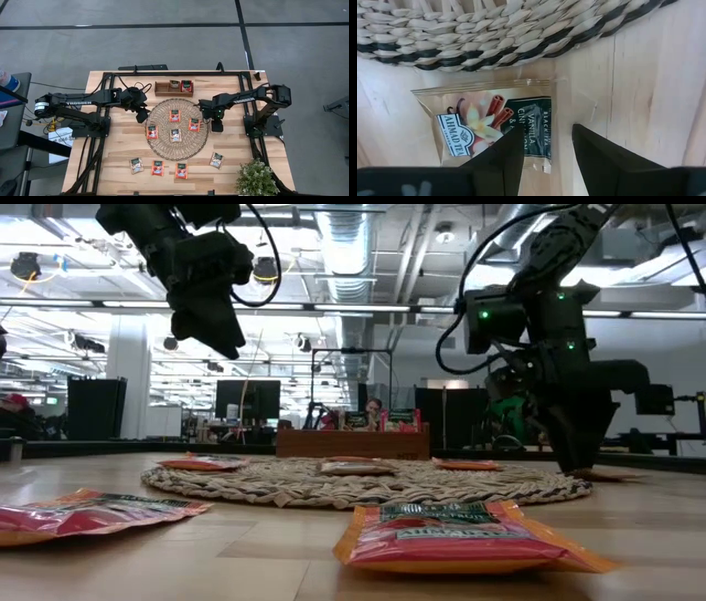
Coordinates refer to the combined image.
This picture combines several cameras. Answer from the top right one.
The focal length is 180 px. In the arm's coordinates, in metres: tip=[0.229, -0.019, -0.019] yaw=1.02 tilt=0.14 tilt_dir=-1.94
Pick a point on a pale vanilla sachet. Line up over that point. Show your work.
Pale vanilla sachet: pixel (487, 133)
Spot straight below the gripper: (549, 128)
Offset right in the picture ≈ -0.033 m
Offset up in the picture ≈ 0.003 m
Picture right, in the arm's axes = (cos(yaw), sin(yaw)) = (cos(1.02), sin(1.02)) = (0.523, 0.852)
Picture up, in the arm's axes = (-sin(yaw), cos(yaw)) = (-0.852, 0.523)
Move = offset right × picture right + offset up × picture up = -0.033 × (0.523, 0.852) + 0.003 × (-0.852, 0.523) = (-0.020, -0.027) m
Target = tip + move = (0.229, -0.019) + (-0.020, -0.027) = (0.209, -0.046) m
Distance to move = √((-0.020)² + (-0.027)²) = 0.034 m
Lined up before the move (within 0.02 m)? 0.034 ≥ 0.02, so no
